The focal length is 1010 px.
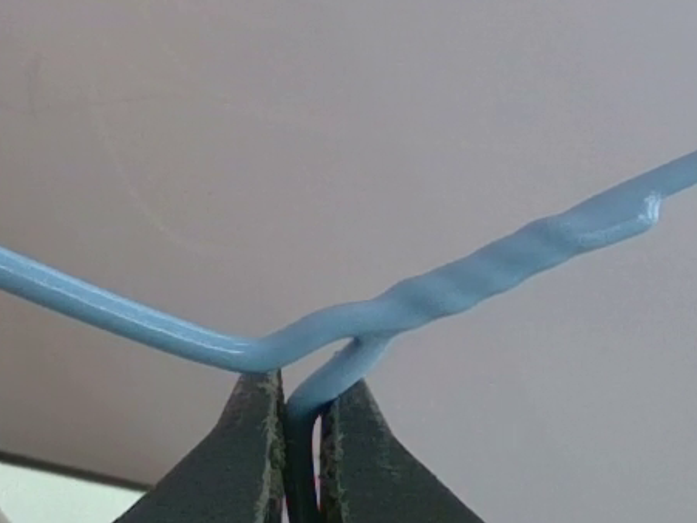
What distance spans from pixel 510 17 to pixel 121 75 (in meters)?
0.265

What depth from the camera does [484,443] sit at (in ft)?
2.224

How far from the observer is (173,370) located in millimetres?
721

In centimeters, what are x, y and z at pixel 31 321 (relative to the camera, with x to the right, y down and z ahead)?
(-23.7, 4.4, 74.1)

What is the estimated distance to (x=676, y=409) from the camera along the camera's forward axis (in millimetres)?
643

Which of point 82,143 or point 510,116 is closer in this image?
point 510,116

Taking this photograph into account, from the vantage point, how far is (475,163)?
64.0 centimetres

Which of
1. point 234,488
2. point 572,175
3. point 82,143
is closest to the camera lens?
point 234,488

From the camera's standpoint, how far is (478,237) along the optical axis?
2.132 feet

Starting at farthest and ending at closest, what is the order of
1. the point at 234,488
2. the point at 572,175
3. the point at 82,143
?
the point at 82,143, the point at 572,175, the point at 234,488

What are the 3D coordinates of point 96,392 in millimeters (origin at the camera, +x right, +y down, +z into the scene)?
(-188, 97, 740)

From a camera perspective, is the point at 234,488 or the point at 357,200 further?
the point at 357,200

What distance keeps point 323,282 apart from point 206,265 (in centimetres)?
8.5

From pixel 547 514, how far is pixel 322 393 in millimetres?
588

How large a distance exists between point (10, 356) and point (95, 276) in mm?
101

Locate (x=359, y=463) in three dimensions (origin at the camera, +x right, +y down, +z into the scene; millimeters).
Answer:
(1, 20, 102)

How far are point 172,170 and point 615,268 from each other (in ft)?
0.989

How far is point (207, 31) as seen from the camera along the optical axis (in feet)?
2.175

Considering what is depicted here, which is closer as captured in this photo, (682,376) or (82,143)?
(682,376)

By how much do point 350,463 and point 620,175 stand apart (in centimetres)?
55.0

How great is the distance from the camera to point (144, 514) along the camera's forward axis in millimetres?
89

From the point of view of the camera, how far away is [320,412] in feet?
0.393

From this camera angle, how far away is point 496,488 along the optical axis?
68.2cm
